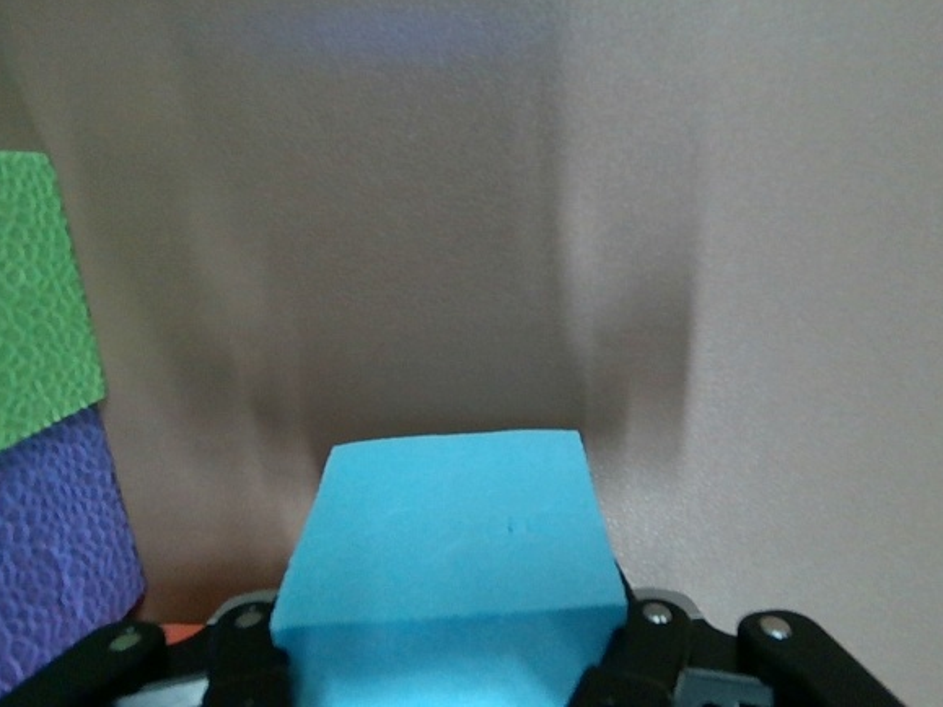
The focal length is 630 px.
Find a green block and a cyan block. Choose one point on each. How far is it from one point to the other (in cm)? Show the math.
Green block: pixel (30, 300), depth ≈ 14.1 cm
Cyan block: pixel (447, 553), depth ≈ 11.6 cm
Difference across the image ≈ 10.7 cm
Depth difference = 14.1 - 11.6 = 2.5 cm
Straight-line distance = sqrt(difference across the image^2 + depth difference^2) = sqrt(10.7^2 + 2.5^2) = 11.0 cm
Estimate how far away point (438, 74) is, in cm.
14.4
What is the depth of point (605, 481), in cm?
16.6
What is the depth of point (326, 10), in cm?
14.1
